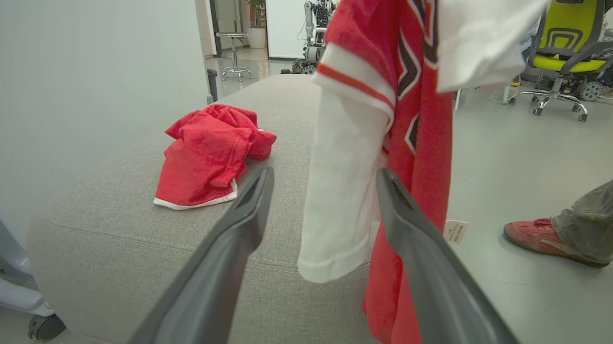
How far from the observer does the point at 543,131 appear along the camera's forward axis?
1.57m

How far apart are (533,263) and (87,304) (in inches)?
39.63

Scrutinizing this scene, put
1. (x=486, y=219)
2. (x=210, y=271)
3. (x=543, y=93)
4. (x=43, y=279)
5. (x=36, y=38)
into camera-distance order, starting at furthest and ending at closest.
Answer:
(x=543, y=93)
(x=486, y=219)
(x=36, y=38)
(x=43, y=279)
(x=210, y=271)

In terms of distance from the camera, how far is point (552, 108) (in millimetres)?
2042

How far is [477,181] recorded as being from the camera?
1048 millimetres

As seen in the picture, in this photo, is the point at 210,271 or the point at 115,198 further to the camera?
the point at 115,198

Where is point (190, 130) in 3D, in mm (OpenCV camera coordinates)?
(-152, -55, 341)

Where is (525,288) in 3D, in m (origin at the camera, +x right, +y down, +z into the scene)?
(0.556, 0.298, 0.617)

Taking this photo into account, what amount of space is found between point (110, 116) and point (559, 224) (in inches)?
54.26

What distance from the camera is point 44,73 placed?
606 mm

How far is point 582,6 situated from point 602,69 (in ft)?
1.62

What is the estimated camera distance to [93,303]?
36.2cm

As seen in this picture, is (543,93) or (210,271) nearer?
(210,271)

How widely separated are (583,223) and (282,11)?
4.08m

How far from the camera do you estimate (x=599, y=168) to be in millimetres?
1153

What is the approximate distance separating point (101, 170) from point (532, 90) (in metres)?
3.20

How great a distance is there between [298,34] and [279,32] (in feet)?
1.01

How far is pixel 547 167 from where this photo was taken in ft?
3.79

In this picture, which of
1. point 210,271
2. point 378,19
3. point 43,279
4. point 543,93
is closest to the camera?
point 210,271

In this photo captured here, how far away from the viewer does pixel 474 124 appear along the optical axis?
1649 millimetres

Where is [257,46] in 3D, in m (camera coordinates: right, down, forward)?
(-0.812, -2.108, 4.255)

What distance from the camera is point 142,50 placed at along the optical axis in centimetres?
87.5
